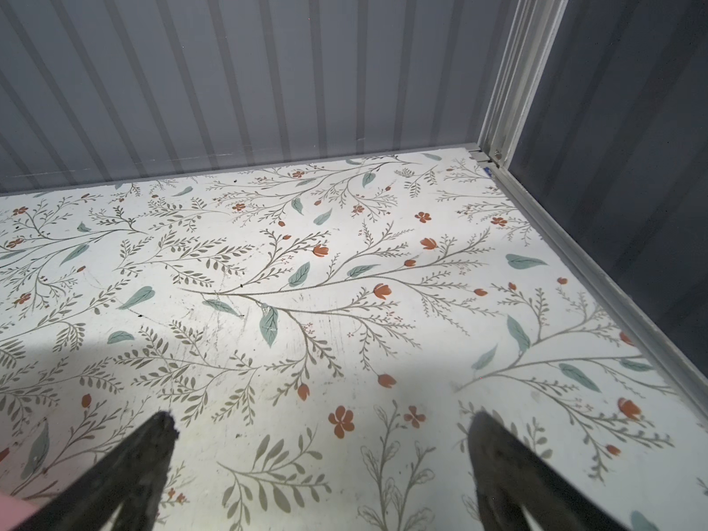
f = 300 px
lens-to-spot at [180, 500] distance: 16.0 cm
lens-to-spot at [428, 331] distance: 23.5 cm
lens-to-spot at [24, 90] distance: 33.4 cm
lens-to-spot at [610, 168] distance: 31.6 cm
